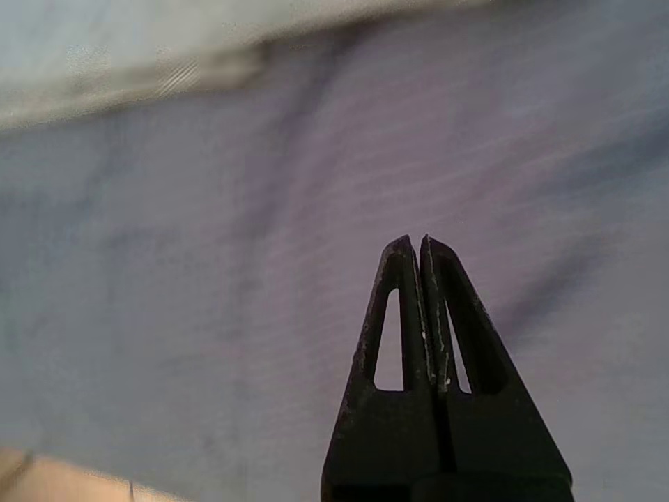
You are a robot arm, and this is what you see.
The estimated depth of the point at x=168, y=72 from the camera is 16.6 centimeters.
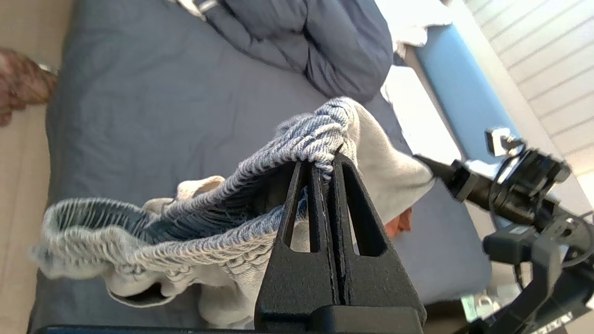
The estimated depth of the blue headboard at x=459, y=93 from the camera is 156.1 centimeters.
